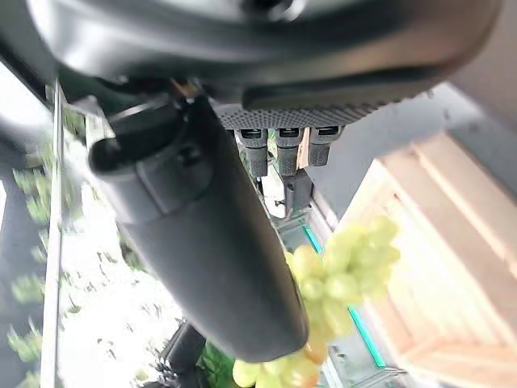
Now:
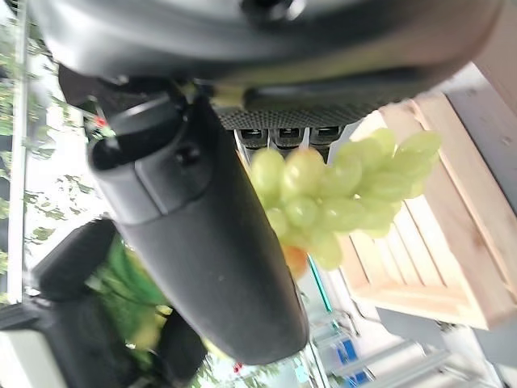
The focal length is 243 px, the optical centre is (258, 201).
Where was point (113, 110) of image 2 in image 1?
on the gripper
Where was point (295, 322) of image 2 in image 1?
on the gripper
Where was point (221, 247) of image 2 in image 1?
on the gripper
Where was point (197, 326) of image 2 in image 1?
on the gripper
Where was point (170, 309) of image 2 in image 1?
out of view
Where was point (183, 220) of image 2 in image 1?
on the gripper
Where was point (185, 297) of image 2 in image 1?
on the gripper
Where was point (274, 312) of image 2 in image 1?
on the gripper
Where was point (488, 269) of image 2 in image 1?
out of view
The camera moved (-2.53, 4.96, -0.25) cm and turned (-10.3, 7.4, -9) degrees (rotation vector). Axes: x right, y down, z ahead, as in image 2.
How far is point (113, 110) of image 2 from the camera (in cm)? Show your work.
Match in image 1: it moves with the camera, so can't triangulate
Depth ≈ 5.4 cm
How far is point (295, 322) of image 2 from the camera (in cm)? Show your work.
Match in image 1: it moves with the camera, so can't triangulate
Depth ≈ 9.4 cm
